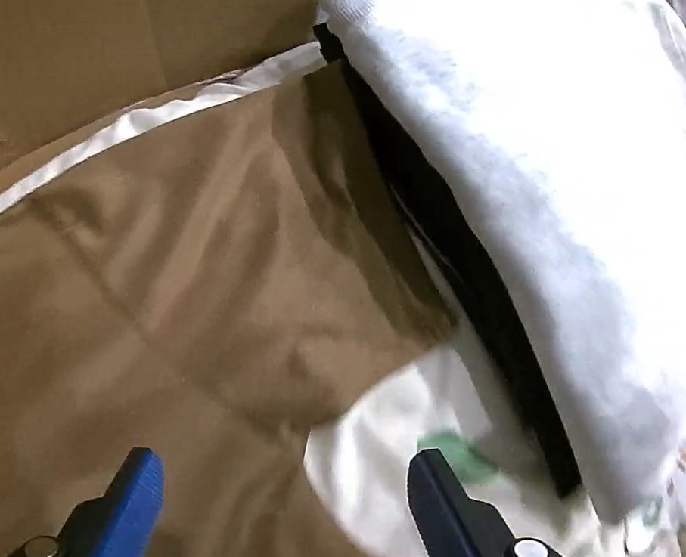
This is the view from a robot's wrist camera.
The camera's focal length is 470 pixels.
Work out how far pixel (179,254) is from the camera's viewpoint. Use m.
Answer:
0.203 meters.
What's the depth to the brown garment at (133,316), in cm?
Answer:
19.4 centimeters.
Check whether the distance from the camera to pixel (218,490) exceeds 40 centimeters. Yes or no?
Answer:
No.
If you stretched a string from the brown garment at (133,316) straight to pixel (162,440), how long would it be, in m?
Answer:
0.058 meters.
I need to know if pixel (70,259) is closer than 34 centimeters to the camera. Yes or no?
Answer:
Yes.
